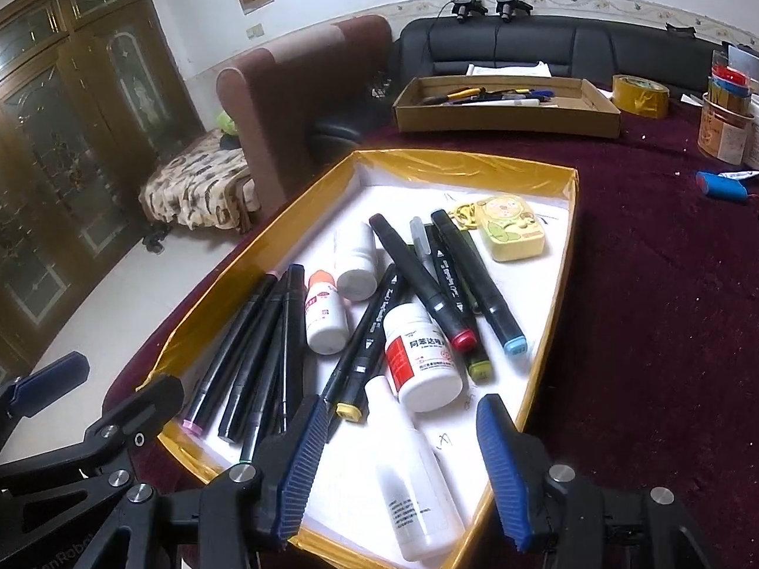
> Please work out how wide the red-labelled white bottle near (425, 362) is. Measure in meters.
0.034 meters
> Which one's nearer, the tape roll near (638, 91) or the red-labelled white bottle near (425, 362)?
the red-labelled white bottle
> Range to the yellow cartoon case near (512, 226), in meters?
0.257 meters
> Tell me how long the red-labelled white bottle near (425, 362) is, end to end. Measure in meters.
0.062 meters
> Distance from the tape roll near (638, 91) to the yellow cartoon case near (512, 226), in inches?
17.4 inches
